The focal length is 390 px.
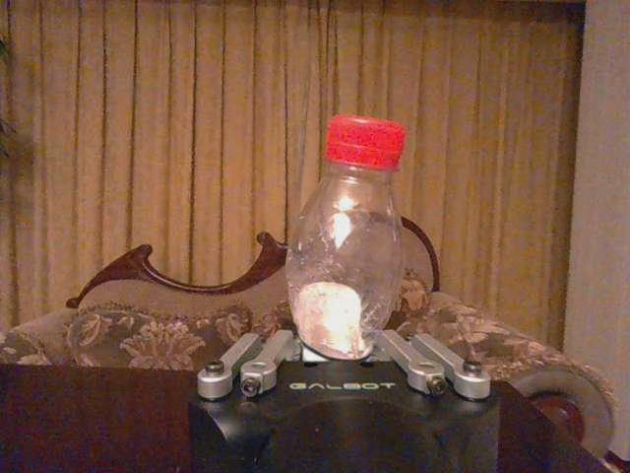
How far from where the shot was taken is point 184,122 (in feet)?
7.386

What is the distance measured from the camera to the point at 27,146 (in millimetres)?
2244

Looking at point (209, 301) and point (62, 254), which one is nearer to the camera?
point (209, 301)

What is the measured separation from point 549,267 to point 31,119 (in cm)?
322.9

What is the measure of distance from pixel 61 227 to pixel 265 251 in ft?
4.514

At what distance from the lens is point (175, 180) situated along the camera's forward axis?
2277 mm

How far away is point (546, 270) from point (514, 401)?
7.030 ft

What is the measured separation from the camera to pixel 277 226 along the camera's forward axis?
2.275 m

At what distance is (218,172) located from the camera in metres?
2.281

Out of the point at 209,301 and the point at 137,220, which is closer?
the point at 209,301

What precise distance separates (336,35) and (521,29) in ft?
3.642

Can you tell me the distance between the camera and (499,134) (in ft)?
7.541

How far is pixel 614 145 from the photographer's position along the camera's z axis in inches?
65.54

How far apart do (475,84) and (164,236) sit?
207.6 centimetres

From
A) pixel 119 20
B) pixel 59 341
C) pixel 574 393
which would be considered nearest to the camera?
pixel 574 393

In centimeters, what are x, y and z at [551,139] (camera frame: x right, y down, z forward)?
(145.3, -60.2, 230.2)

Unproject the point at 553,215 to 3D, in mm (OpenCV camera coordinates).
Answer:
(1478, -145, 2325)

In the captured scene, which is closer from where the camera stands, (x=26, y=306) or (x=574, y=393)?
(x=574, y=393)

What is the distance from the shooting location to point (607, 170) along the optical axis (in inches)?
66.91

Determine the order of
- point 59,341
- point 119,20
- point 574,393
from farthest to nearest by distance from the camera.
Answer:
1. point 119,20
2. point 59,341
3. point 574,393

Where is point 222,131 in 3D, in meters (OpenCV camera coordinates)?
(-0.517, -0.634, 2.262)

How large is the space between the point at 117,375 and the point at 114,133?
2067 millimetres

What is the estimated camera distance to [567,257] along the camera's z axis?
231.4 centimetres
